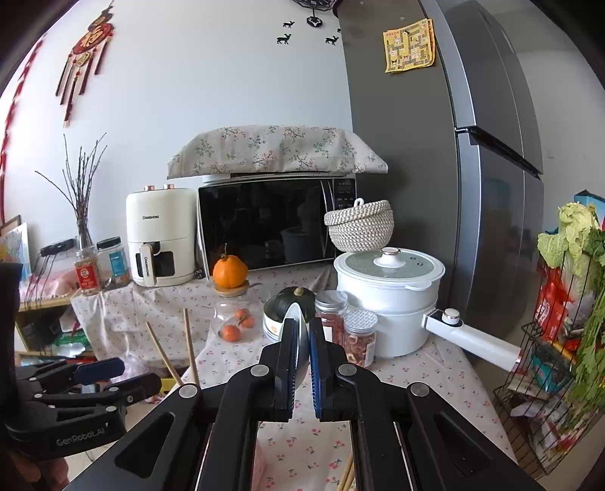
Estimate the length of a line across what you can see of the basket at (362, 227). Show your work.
Real size: about 15.6 cm
Edges: (327, 227), (393, 221)
Size in the image = sqrt((393 - 327)^2 + (227 - 221)^2) = 66 px
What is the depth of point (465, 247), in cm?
50.5
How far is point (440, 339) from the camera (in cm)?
45.6
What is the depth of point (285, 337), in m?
0.102
